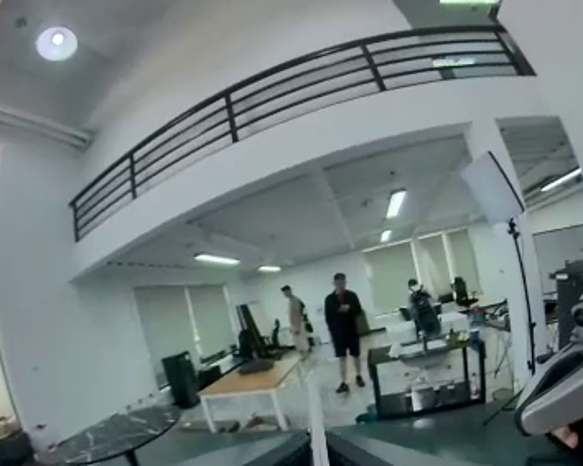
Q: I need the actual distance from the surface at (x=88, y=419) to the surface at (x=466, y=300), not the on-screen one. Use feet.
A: 26.1 feet
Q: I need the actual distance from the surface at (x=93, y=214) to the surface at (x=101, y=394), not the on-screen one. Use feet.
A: 8.7 feet
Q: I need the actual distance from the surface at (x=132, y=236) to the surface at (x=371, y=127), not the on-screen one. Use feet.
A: 8.7 feet
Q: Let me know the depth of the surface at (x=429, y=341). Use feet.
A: 6.2 feet
